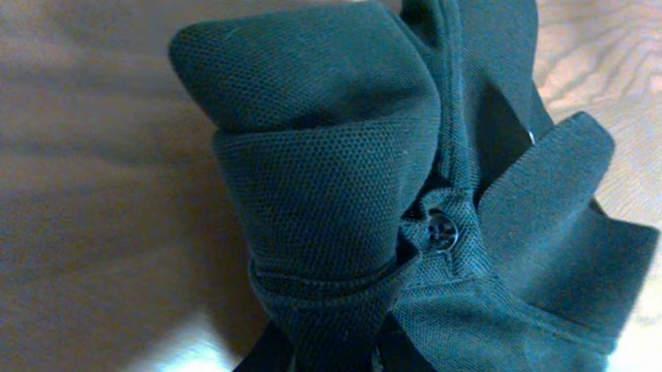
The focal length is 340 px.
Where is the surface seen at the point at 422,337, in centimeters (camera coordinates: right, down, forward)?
(3.0, 5.1, 11.2)

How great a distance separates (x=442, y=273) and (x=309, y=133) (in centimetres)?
7.0

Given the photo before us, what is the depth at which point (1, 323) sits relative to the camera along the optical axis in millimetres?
79

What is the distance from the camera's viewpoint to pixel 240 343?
4.26 inches

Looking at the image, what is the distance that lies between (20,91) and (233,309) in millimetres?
82

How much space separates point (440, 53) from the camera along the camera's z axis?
0.342 feet

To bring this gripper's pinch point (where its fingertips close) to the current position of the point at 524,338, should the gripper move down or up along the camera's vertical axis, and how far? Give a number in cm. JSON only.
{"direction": "down", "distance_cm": 2.4}

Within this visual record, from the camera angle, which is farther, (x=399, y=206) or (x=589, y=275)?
(x=589, y=275)

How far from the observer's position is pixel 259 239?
0.07 meters

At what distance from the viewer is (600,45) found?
286 mm

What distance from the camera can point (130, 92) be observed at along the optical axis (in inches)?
3.80

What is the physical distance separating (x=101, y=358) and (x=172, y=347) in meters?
0.02

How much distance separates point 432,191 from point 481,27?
0.07 m

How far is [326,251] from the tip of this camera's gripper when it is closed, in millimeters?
33

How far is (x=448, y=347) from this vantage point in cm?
11.7

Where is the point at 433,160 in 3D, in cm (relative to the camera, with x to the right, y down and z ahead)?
(3.0, -0.8, 10.1)

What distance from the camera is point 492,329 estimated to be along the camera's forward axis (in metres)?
0.12

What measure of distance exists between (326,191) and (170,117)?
64mm

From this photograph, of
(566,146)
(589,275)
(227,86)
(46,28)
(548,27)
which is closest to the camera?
(227,86)

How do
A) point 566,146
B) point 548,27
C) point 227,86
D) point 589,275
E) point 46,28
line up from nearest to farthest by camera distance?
1. point 227,86
2. point 46,28
3. point 566,146
4. point 589,275
5. point 548,27

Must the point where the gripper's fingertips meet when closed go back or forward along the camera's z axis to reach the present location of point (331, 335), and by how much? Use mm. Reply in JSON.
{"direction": "back", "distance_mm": 26}

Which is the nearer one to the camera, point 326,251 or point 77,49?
point 326,251

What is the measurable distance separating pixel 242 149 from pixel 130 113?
54mm

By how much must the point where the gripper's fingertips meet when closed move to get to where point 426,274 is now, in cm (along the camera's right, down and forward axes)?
(3.0, -0.6, 1.1)

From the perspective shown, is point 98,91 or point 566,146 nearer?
point 98,91

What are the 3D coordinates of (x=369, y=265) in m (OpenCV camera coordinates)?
(0.008, 0.017, 0.071)

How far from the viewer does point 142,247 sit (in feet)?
0.31
